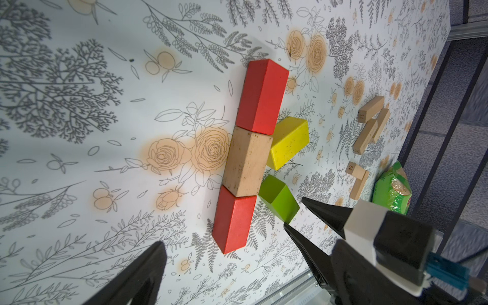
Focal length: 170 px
How long would the tan block at [249, 144] be if I held it up to a ruler? Reply in plain English.
Answer:
My estimate is 2.3 inches.
Estimate the distance that separates the yellow block at [290, 136] and the red block at [267, 76]. Reply in plain English.
Answer:
About 2.6 inches.
How far from the camera would you say the yellow block at [290, 136] is? Reply in plain English.
Answer:
Roughly 7.2 inches.
width of the red block at [267, 76]? Reply in plain English.
Answer:
Best guess: 1.5 inches.
Do you know how wide the tan block at [249, 144] is? Reply in plain English.
Answer:
My estimate is 1.5 inches.
Find the distance between the green block at [275, 194] and the camera. Reply in plain English.
Answer:
Roughly 8.1 inches.
